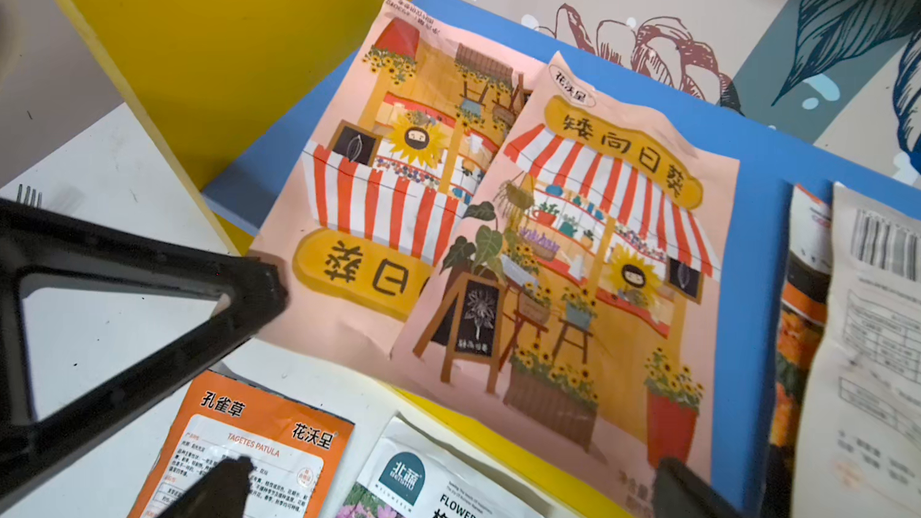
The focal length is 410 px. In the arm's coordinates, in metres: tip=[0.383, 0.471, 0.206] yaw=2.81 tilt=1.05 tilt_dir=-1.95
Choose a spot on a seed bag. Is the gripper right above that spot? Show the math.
Seed bag: pixel (363, 190)
Spot straight below the gripper: (420, 514)
Offset right in the image ~ -0.032 m
Offset up in the image ~ 0.093 m
Image right, in the arm's axes = (cos(yaw), sin(yaw)) = (cos(2.81), sin(2.81)) = (-0.946, 0.326)
Image up, in the arm's axes = (-sin(yaw), cos(yaw)) = (-0.326, -0.946)
Move = offset right * image right + offset up * image up = -0.032 * (-0.946, 0.326) + 0.093 * (-0.326, -0.946) = (0.000, -0.098) m
New position = tip + move = (0.383, 0.471) + (0.000, -0.098) = (0.383, 0.373) m
Distance to move = sqrt(0.000**2 + (-0.098)**2) = 0.098 m
Lined up (within 0.02 m)? 0.098 >= 0.02, so no
